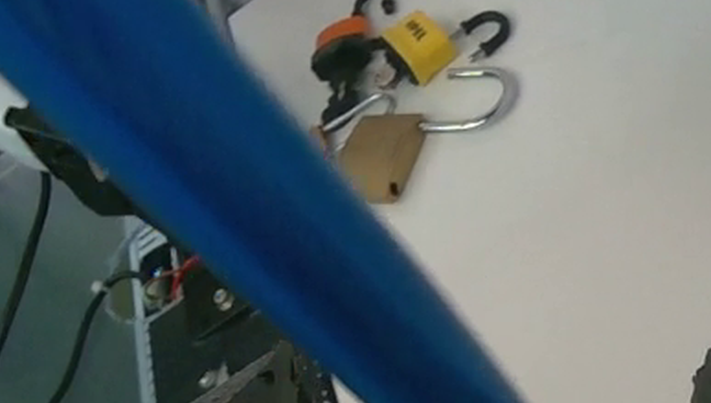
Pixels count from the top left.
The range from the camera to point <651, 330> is 36.3 centimeters.
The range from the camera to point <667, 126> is 42.6 centimeters.
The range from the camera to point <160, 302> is 58.8 centimeters.
